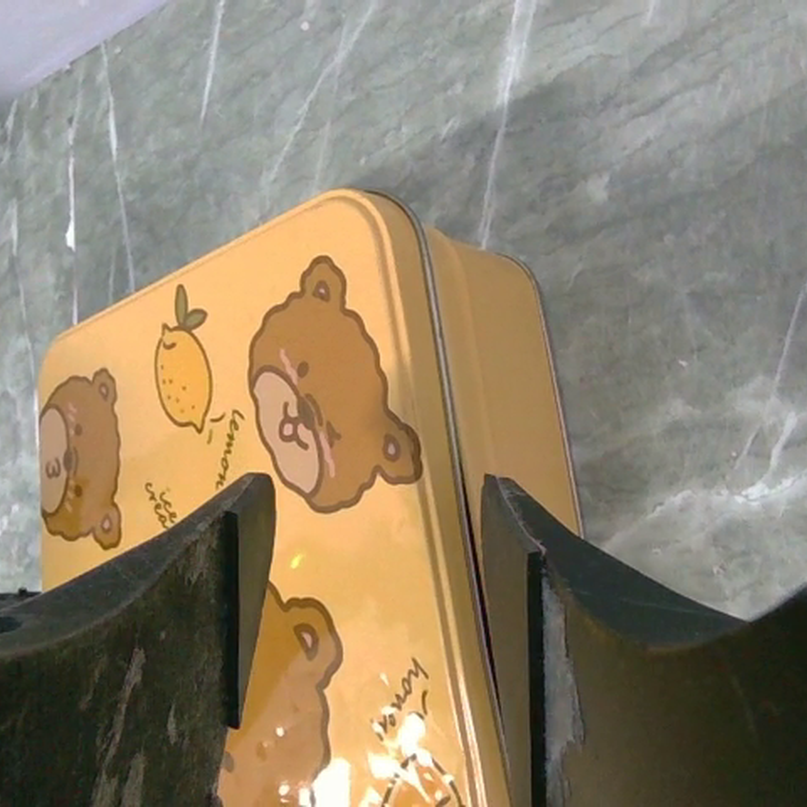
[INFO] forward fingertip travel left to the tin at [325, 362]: 4.2 centimetres
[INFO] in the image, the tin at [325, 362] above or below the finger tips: above
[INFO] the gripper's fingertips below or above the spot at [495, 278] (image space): below
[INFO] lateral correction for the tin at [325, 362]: left
